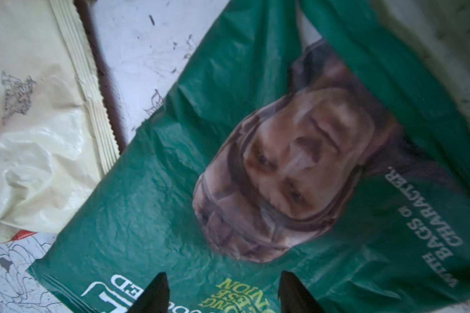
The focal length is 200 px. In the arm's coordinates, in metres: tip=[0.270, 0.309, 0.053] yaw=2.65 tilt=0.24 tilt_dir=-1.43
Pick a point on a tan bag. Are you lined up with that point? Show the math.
Tan bag: at (32, 148)
Going straight down, the gripper lands at: (231, 256)
Gap right in the picture ≈ -0.127 m
Gap up in the picture ≈ 0.053 m
Picture right, in the arm's axes = (cos(yaw), sin(yaw)) = (cos(2.65), sin(2.65)) = (-0.882, 0.472)
Picture up, in the arm's axes = (-sin(yaw), cos(yaw)) = (-0.472, -0.882)
Move = gap right · picture right + gap up · picture up = -0.127 · (-0.882, 0.472) + 0.053 · (-0.472, -0.882) = (0.087, -0.107) m
New position = tip + move = (0.270, 0.309) + (0.087, -0.107) = (0.357, 0.202) m
Distance to move = √(0.087² + (-0.107)²) = 0.138 m
Lined up (within 0.02 m)? 0.138 ≥ 0.02, so no
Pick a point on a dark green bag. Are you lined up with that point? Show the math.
Dark green bag: at (390, 254)
Going straight down, the gripper lands at: (231, 256)
Gap right in the picture ≈ 0.086 m
Gap up in the picture ≈ 0.004 m
Picture right, in the arm's axes = (cos(yaw), sin(yaw)) = (cos(2.65), sin(2.65)) = (-0.882, 0.472)
Picture up, in the arm's axes = (-sin(yaw), cos(yaw)) = (-0.472, -0.882)
Move = gap right · picture right + gap up · picture up = 0.086 · (-0.882, 0.472) + 0.004 · (-0.472, -0.882) = (-0.078, 0.037) m
New position = tip + move = (0.270, 0.309) + (-0.078, 0.037) = (0.192, 0.346) m
Distance to move = √((-0.078)² + 0.037²) = 0.086 m
Lined up (within 0.02 m)? 0.086 ≥ 0.02, so no
